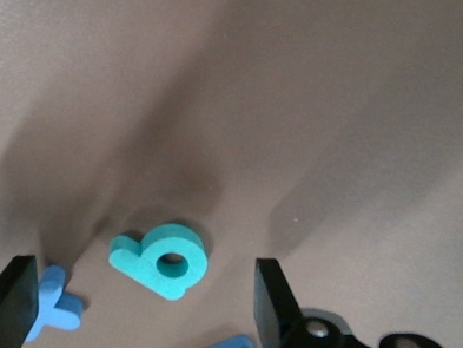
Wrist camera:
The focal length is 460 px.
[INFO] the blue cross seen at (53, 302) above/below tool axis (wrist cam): down: 0.3 inches
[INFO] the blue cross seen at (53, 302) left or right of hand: left
